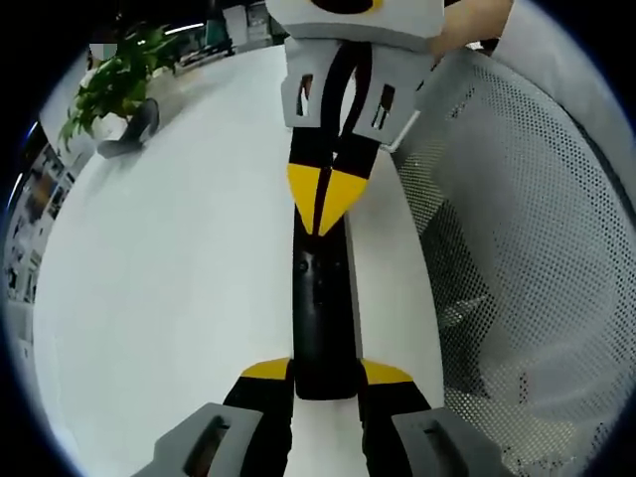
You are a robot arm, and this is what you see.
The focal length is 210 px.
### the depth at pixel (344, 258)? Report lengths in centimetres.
Maybe 14.1 centimetres.

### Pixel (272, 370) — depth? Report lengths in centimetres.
Its depth is about 8.6 centimetres.

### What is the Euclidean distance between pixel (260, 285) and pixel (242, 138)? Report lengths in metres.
I'd say 0.200 metres.

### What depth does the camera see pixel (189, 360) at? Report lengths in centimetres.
Maybe 11.8 centimetres.

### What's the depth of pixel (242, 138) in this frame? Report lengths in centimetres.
Somewhere near 22.3 centimetres.

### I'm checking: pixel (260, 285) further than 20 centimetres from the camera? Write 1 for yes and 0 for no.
0

